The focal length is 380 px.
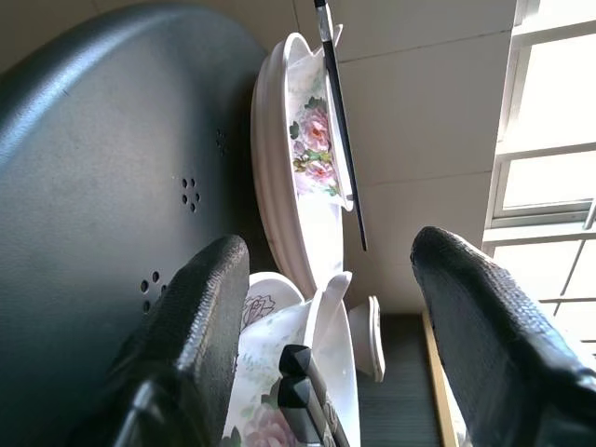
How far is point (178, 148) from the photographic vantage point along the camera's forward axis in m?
0.18

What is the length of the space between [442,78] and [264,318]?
1.448 ft

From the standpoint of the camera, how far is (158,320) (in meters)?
0.06

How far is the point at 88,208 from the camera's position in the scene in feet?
0.40

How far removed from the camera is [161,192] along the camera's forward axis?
0.16 meters

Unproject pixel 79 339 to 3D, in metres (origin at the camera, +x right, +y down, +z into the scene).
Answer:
(-0.065, 0.035, 0.112)

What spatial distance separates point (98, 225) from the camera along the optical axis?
0.407 feet

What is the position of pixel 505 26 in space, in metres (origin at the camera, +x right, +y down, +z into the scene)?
(0.242, -0.227, 0.443)

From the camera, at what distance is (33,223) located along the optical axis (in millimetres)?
101

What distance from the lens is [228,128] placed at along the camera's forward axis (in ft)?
0.80

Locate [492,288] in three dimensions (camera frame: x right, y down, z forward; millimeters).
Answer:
(35, 12, 68)

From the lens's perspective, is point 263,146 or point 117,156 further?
point 263,146

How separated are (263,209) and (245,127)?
0.215 feet

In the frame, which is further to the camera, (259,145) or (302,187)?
(302,187)

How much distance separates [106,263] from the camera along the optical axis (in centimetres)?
12.6

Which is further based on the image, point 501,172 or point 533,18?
point 501,172

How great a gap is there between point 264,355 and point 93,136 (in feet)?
0.34

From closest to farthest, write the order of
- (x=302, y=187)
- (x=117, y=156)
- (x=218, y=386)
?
(x=218, y=386), (x=117, y=156), (x=302, y=187)

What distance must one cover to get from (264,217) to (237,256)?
0.519 feet

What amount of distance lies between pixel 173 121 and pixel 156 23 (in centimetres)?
4.6

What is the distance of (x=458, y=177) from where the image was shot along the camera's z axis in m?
0.61

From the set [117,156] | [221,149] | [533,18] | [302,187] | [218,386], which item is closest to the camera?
[218,386]

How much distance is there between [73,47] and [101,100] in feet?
0.06
